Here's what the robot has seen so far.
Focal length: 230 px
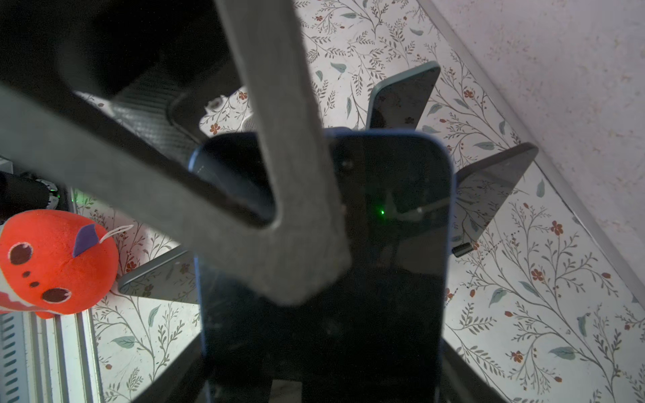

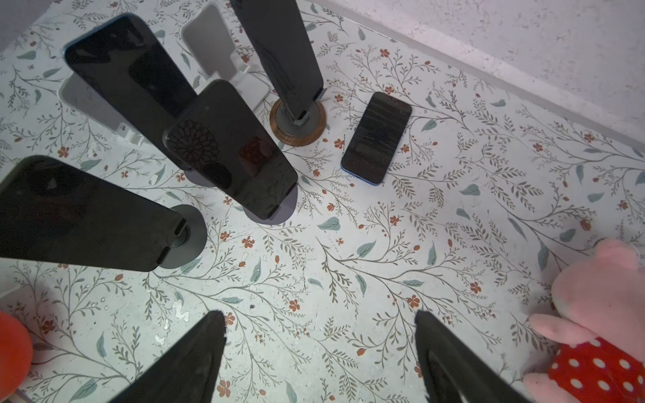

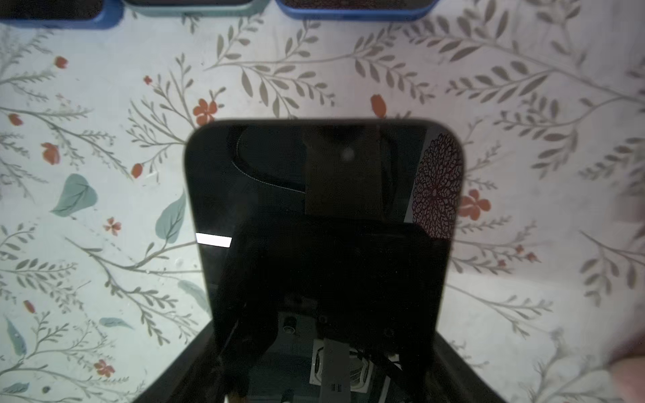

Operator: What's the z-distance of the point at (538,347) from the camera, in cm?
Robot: 12.0
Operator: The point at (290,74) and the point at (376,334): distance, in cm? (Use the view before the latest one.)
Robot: 33.1
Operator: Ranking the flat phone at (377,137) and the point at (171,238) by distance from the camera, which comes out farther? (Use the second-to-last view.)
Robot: flat phone at (377,137)
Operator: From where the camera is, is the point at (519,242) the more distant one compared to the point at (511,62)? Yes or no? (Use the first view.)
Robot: no
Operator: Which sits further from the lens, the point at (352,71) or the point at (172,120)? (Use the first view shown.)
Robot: point at (352,71)
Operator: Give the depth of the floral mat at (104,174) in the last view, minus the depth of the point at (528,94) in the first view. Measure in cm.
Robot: -25.2
